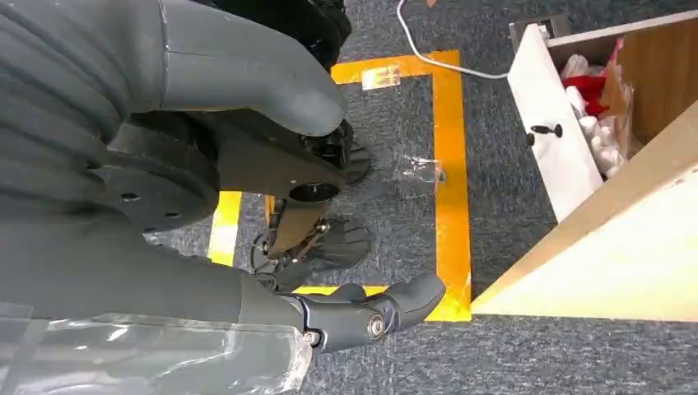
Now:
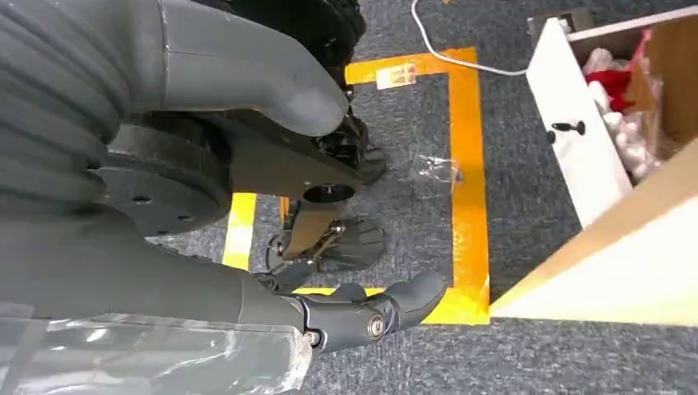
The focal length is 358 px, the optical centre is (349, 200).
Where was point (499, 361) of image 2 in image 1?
[480, 357]
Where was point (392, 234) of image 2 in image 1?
[376, 234]
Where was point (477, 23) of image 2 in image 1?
[461, 27]
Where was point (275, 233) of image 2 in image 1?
[260, 232]
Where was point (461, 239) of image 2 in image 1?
[444, 237]
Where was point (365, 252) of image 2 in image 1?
[350, 251]
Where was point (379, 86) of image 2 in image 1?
[365, 87]
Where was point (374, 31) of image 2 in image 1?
[360, 32]
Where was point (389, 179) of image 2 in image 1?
[374, 179]
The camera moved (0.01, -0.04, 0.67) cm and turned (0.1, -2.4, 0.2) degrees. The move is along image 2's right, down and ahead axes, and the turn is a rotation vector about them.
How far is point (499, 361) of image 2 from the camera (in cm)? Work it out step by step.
Match in image 1: (480, 357)
Lens distortion: small
Corrected for the turn = (480, 357) rotated by (-0.1, 2.4, -0.2) degrees = (498, 360)
Parallax in x = 498 - 499 = -1 px, too small to triangulate
Estimated depth: about 59.2 cm
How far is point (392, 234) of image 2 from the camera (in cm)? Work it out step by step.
Match in image 1: (376, 234)
Lens distortion: small
Corrected for the turn = (376, 234) rotated by (-0.1, 2.4, -0.2) degrees = (391, 235)
Parallax in x = 391 - 392 = -1 px, too small to triangulate
Estimated depth: about 71.0 cm
